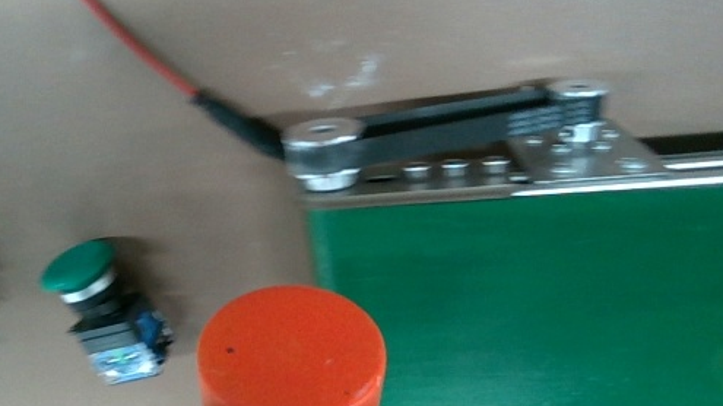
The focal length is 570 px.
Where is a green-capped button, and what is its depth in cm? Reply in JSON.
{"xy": [85, 262], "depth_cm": 29.4}
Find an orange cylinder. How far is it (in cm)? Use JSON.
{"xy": [289, 355], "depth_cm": 12.9}
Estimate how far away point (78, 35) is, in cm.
25.6
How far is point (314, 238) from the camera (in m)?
0.223
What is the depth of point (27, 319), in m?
0.341
